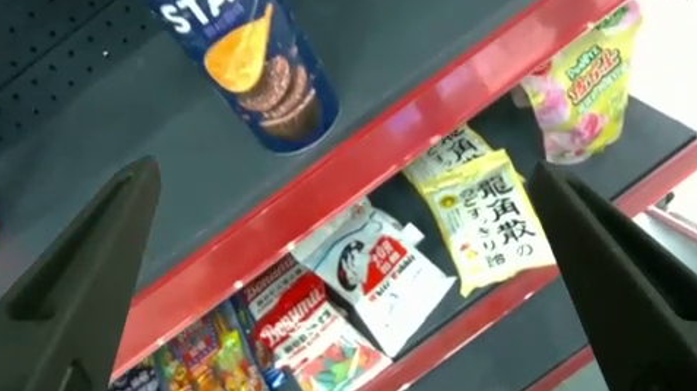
The spot at (510, 200) is how far from the navy can near (233, 34)? Use a full sentence. -> The distance separating the navy can near (233, 34) and the spot at (510, 200) is roughly 20.9 inches.
i need the depth for the spot at (442, 86)
Use a full sentence. -> The camera sees the spot at (442, 86) at a depth of 12.8 inches.
The navy can near (233, 34) — depth? Use a full sentence. -> Looking through the camera, the navy can near (233, 34) is about 9.7 inches away.
Please tell me whether the spot at (241, 92) or the spot at (547, 152) is farther from the camera. Use a full sentence. -> In this photo, of the spot at (241, 92) and the spot at (547, 152), the more distant one is the spot at (547, 152).
If I drew a straight line from the spot at (241, 92) to the spot at (138, 352), how long would it be? Use a full sentence. -> The vector from the spot at (241, 92) to the spot at (138, 352) has a length of 7.8 inches.
the depth at the spot at (342, 361)? Use a full sentence. -> The spot at (342, 361) appears at a camera distance of 25.9 inches.
